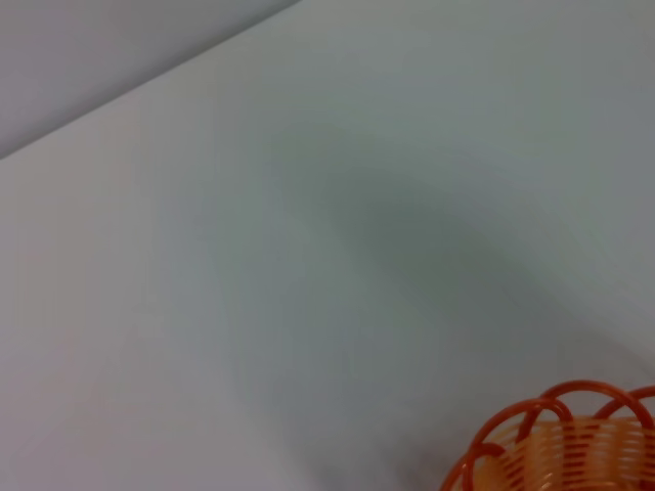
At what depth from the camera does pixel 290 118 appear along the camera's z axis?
13.32 inches

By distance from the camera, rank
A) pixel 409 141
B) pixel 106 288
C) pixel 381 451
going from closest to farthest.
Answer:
pixel 381 451
pixel 106 288
pixel 409 141

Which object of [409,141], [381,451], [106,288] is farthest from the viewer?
[409,141]

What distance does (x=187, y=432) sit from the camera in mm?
245

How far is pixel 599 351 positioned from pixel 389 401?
9.1 cm

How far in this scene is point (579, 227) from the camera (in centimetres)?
29.8

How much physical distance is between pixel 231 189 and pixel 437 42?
158 mm

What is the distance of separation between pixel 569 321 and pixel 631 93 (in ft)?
0.51

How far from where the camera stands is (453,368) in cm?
25.9

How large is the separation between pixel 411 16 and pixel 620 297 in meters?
0.21

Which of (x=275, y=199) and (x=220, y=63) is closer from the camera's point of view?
(x=275, y=199)

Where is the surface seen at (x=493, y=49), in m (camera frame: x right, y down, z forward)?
(0.101, -0.117, 0.368)

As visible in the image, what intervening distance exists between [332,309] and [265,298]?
3.0 centimetres

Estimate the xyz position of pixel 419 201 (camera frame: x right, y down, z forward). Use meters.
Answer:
(0.049, -0.023, 0.307)

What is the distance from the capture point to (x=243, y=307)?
0.902 feet

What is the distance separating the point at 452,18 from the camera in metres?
0.38

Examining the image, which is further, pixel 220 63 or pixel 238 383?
pixel 220 63

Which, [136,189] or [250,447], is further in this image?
[136,189]

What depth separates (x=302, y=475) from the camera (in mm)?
236

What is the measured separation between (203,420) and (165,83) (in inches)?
7.79

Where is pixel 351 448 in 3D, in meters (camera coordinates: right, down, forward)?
(0.012, 0.077, 0.241)

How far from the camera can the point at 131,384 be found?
0.840 ft

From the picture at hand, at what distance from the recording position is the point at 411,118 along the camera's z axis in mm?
338
